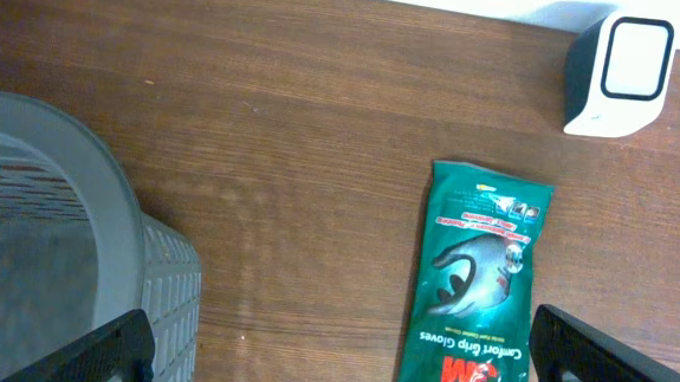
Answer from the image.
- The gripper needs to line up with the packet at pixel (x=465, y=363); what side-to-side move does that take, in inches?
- 5.1 inches to the right
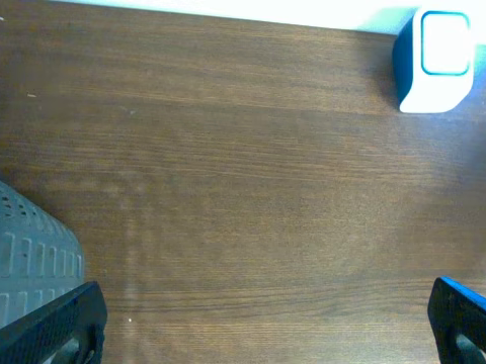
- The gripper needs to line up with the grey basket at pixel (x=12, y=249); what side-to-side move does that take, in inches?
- 6.2 inches to the left
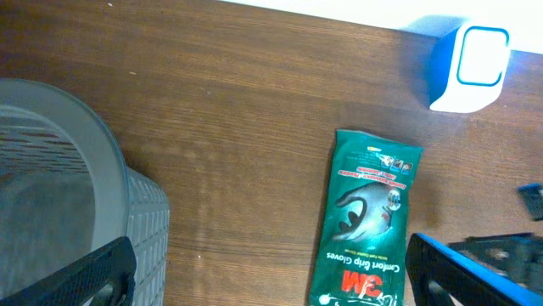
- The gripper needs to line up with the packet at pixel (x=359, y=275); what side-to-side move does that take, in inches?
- 5.1 inches to the right
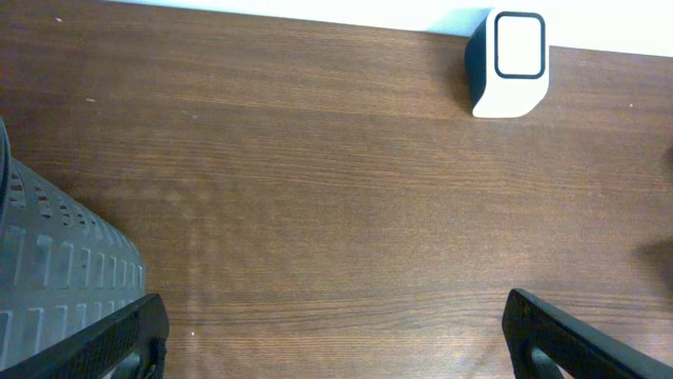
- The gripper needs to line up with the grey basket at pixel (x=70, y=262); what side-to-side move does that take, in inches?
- 6.2 inches to the left
